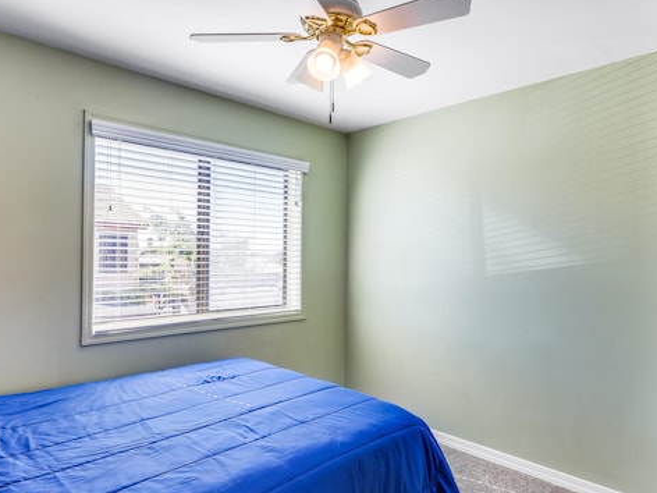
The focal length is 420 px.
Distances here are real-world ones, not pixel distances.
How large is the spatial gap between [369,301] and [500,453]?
59.1 inches

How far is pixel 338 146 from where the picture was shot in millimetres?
3830

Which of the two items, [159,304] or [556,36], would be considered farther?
[159,304]

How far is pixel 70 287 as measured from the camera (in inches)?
93.8

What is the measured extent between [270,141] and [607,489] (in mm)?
3155

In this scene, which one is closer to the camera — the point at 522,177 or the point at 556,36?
the point at 556,36

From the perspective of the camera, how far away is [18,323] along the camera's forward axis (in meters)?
2.22

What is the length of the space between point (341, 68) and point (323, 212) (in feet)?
6.05

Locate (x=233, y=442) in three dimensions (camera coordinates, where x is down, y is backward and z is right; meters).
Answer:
(0.73, -1.55, -0.35)

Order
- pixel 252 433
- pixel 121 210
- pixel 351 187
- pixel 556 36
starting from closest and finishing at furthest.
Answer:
1. pixel 252 433
2. pixel 556 36
3. pixel 121 210
4. pixel 351 187

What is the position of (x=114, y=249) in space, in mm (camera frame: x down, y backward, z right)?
(25, -2561, -1269)

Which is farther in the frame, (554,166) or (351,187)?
(351,187)

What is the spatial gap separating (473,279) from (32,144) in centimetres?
276

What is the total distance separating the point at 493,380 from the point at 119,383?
2.33 meters

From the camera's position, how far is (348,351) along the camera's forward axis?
3.77 meters

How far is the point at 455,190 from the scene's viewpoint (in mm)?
3077

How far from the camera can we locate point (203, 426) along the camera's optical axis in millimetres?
1702

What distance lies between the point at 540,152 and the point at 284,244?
196cm

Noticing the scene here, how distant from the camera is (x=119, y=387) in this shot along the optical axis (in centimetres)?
222

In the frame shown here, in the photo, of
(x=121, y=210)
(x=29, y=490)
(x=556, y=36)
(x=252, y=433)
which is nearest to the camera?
(x=29, y=490)

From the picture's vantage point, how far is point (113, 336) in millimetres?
2507

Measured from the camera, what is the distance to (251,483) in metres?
1.29

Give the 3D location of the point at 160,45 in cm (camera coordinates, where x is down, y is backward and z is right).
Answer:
(-107, -235, -90)
